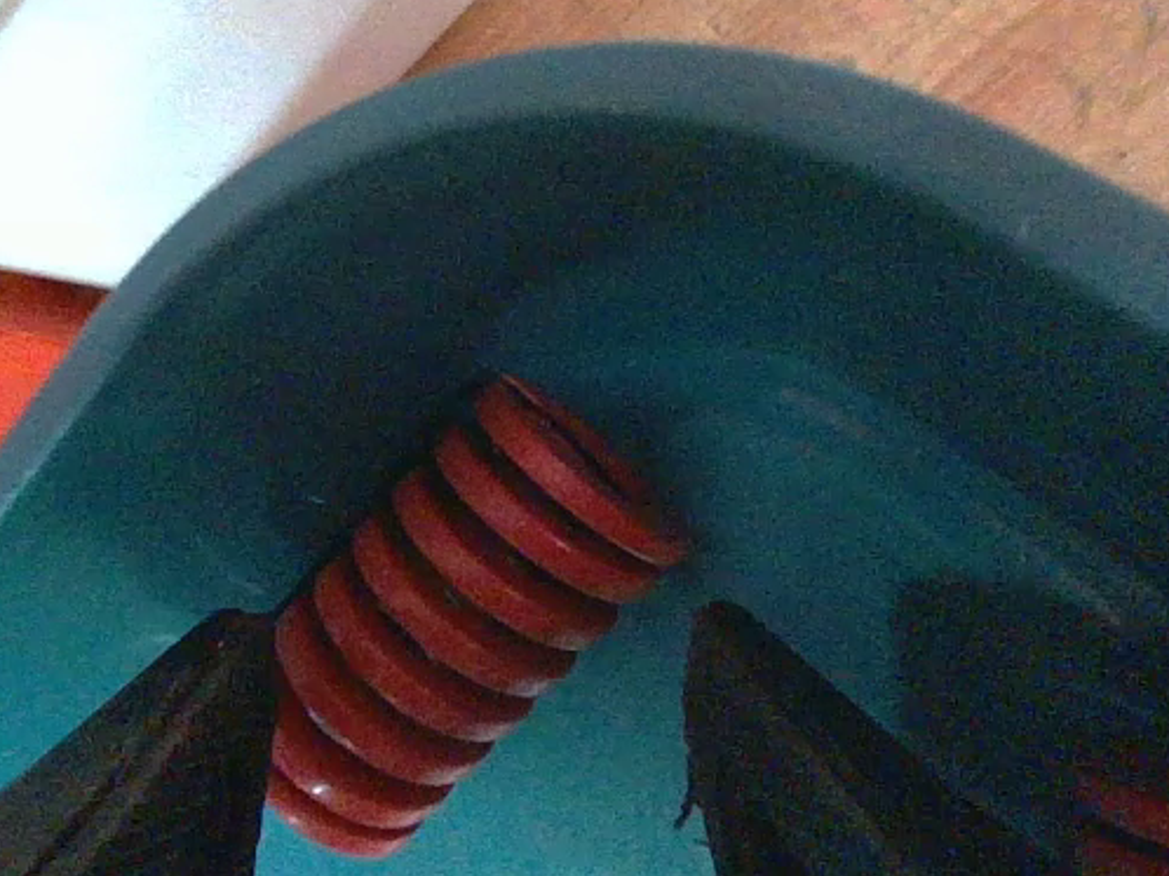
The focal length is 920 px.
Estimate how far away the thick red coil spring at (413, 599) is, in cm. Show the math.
Real size ~ 2.9 cm
Endpoints: (350, 538), (529, 711)
Apparent size = sqrt((529 - 350)**2 + (711 - 538)**2) = 249 px
Depth = focal length * real size / apparent size = 920 * 2.9 / 249 = 10.7 cm
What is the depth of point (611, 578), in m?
0.099
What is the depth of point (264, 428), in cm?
9.2
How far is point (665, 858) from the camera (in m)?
0.108
